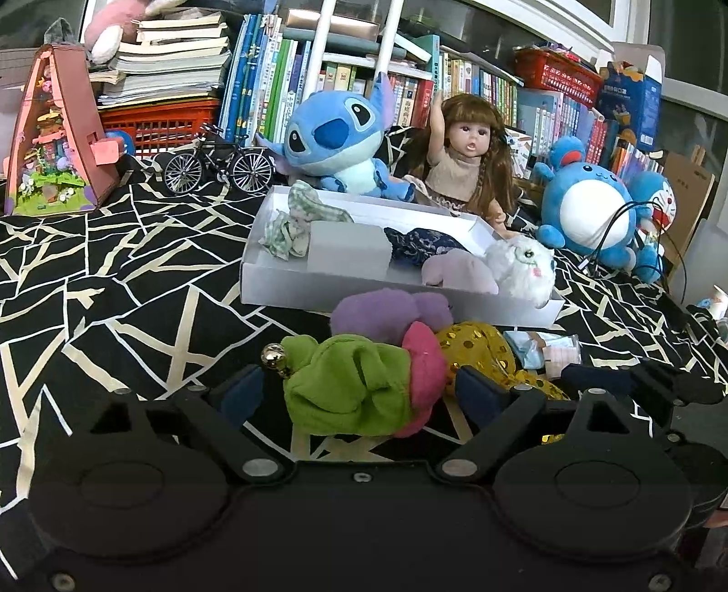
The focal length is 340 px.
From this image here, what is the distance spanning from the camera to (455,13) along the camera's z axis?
662 mm

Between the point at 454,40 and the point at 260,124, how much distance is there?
1.387 feet

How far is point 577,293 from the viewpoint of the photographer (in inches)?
16.18

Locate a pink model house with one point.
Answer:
[55,137]

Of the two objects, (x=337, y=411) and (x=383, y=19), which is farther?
(x=383, y=19)

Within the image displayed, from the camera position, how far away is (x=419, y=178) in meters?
0.569

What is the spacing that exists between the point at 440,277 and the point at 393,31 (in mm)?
450

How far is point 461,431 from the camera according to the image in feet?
0.616

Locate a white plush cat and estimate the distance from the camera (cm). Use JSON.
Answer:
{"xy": [523, 269], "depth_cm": 31.4}

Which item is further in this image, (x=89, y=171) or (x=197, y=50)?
(x=197, y=50)

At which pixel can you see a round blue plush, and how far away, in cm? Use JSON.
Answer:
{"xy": [587, 219], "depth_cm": 50.7}

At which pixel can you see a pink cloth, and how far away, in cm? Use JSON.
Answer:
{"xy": [455, 273], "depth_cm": 28.6}

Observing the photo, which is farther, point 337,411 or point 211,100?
point 211,100

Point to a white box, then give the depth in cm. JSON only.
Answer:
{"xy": [319, 292], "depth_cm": 25.5}

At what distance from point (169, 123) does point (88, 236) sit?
246mm

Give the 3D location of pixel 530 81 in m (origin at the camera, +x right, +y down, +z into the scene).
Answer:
(0.396, -0.485, 0.618)

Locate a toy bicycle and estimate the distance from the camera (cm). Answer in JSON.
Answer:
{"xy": [219, 160], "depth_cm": 47.3}

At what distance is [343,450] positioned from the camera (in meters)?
0.167

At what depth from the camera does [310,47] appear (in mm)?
464

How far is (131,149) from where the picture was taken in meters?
0.434

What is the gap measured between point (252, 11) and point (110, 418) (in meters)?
0.588

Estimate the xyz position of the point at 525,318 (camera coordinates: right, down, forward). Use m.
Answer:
(0.157, 0.030, 0.299)

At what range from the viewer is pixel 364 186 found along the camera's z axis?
0.482m
